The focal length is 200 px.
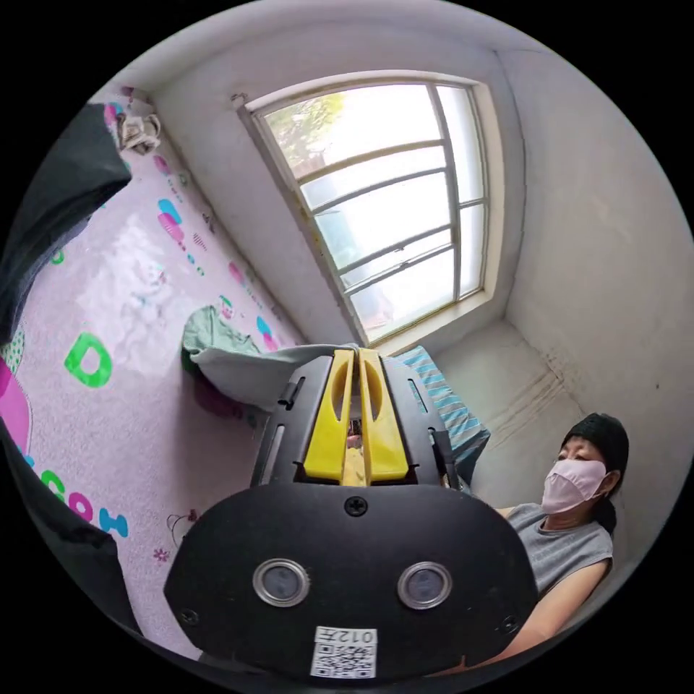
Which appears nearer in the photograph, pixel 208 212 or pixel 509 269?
pixel 208 212

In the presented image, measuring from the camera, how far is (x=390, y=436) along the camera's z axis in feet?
0.24

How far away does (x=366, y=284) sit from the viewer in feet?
6.36

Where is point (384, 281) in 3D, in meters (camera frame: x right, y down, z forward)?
(0.372, -0.733, 2.021)

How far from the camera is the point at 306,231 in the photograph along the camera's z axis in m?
1.22

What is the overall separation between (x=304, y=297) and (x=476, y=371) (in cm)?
251.1

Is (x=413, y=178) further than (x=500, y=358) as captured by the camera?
No

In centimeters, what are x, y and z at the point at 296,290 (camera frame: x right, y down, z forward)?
(-41.3, -48.4, 151.6)

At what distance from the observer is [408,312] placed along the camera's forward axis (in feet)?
8.11

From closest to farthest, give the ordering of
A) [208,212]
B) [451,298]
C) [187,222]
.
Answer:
[187,222], [208,212], [451,298]

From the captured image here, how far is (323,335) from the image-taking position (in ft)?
6.33

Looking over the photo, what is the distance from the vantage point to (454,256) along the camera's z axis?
79.21 inches

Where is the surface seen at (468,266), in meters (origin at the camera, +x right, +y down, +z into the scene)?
(1.514, -1.092, 2.201)

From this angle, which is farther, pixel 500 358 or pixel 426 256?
pixel 500 358

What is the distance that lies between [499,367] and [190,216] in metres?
3.59

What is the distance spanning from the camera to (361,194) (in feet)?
4.30

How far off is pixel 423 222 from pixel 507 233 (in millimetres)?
1046

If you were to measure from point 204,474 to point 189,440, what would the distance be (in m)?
0.08

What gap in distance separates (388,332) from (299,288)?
1.37 m

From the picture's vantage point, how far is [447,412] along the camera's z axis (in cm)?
174.1

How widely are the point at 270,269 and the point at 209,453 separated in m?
1.30

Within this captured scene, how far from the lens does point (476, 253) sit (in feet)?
6.79

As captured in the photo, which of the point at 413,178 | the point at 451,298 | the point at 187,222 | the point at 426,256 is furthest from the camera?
the point at 451,298
